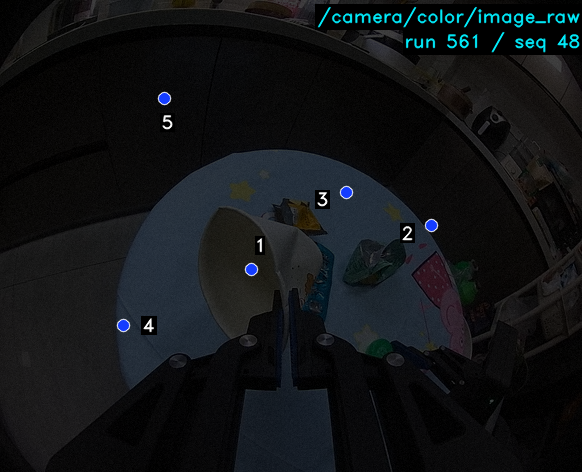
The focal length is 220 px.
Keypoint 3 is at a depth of 38.6 cm.
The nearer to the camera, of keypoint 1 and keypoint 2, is keypoint 1.
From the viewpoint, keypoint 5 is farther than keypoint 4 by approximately 30.8 cm.
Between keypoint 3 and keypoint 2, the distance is 130.3 cm.
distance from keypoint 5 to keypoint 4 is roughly 62.1 cm
